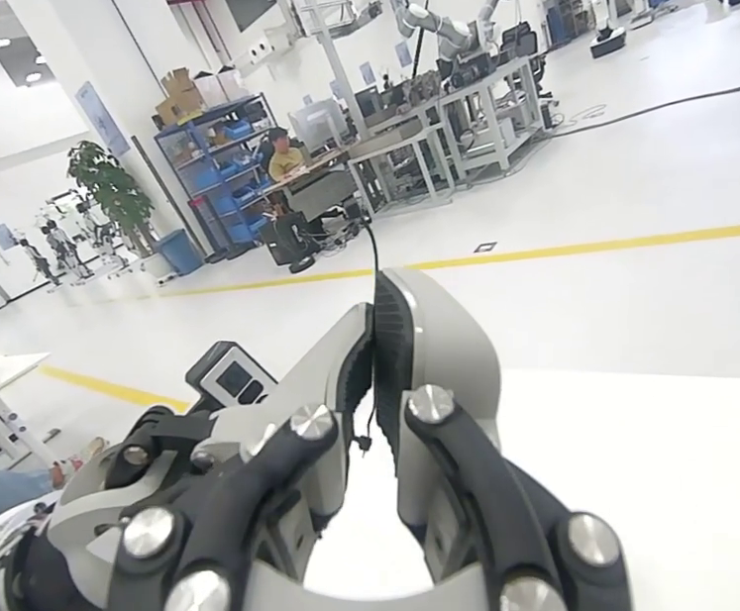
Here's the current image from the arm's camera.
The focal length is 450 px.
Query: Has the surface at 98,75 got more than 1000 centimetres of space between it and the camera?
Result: no
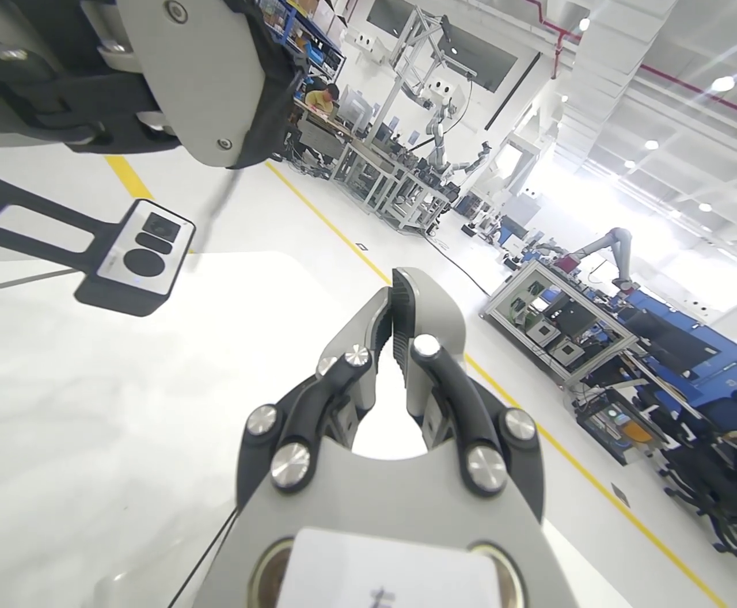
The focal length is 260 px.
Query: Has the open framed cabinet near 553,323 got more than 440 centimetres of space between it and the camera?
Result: no
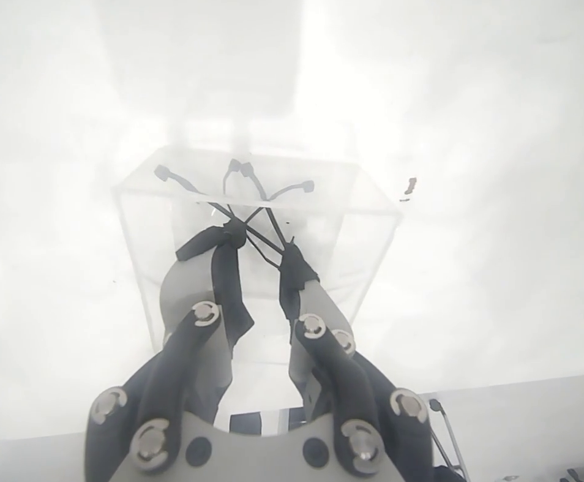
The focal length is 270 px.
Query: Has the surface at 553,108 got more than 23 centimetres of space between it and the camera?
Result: no
